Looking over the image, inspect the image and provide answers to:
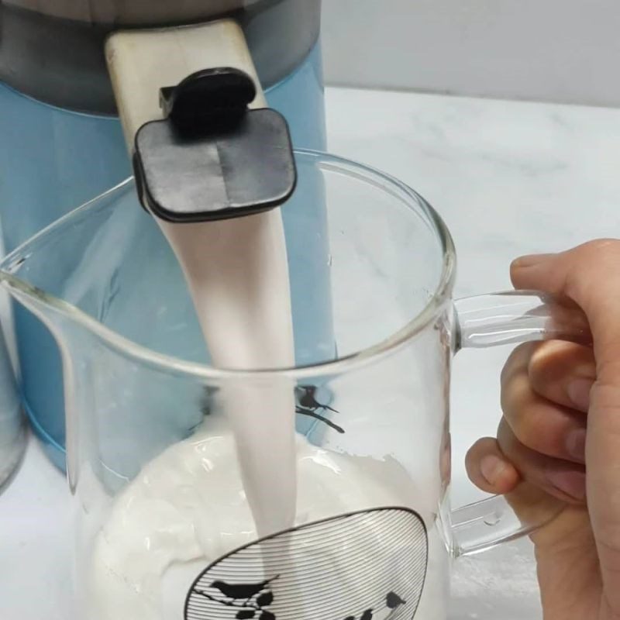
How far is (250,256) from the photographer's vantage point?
0.85 ft

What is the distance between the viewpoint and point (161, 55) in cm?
29

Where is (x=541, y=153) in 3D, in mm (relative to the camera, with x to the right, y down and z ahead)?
(138, -93, 593)

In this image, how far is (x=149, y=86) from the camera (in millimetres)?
279

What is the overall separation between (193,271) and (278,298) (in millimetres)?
24

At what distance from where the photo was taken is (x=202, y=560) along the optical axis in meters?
0.28

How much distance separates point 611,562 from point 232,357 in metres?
0.13

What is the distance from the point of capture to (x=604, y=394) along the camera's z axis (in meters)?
0.28

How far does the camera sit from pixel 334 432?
0.30m

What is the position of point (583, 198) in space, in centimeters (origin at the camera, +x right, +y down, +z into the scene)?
(16, -6, 57)

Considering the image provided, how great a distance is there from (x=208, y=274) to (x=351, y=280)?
0.36 feet

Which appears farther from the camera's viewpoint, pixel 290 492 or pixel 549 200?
pixel 549 200

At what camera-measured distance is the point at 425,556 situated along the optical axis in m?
0.28

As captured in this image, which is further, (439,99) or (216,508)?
(439,99)

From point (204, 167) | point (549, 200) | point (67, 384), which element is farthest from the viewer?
point (549, 200)

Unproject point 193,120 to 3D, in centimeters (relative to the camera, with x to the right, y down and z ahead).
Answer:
(-3, -5, 25)

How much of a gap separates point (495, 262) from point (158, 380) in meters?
0.31

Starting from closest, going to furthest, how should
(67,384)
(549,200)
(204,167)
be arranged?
(204,167), (67,384), (549,200)

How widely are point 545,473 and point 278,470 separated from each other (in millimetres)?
112

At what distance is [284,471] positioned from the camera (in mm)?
269

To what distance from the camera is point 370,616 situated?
27cm

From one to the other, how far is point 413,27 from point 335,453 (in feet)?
1.12
